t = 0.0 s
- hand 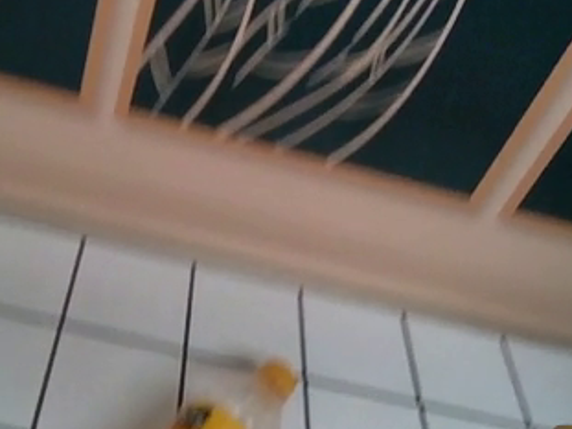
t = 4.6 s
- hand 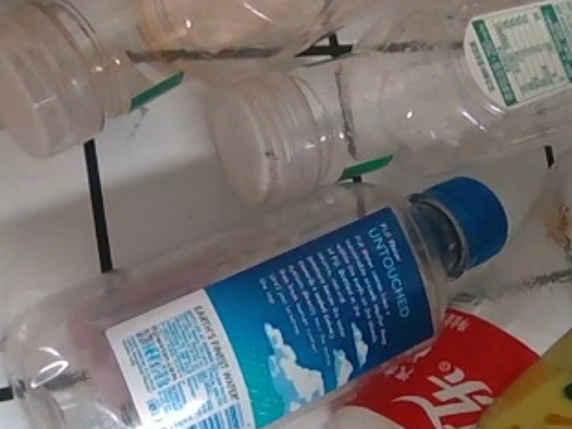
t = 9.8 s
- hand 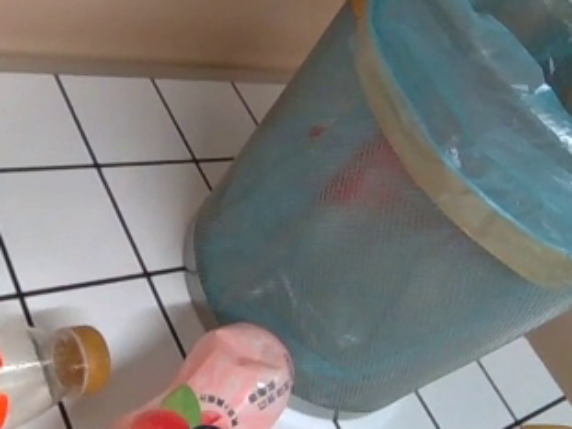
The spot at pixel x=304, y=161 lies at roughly 17.3 in from the camera.
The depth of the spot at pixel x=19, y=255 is 18.4 in.
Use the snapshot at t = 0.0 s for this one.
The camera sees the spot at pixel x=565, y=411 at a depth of 26.5 in.
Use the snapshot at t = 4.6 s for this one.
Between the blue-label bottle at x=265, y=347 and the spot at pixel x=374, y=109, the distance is 3.4 in.
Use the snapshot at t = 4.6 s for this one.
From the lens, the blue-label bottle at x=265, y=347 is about 7.4 in away.
